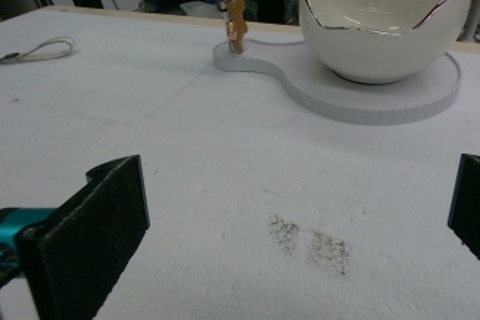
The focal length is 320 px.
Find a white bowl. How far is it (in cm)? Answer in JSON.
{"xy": [418, 6], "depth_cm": 30.7}
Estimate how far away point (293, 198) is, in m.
0.211
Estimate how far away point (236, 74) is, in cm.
35.0
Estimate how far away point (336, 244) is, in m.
0.183
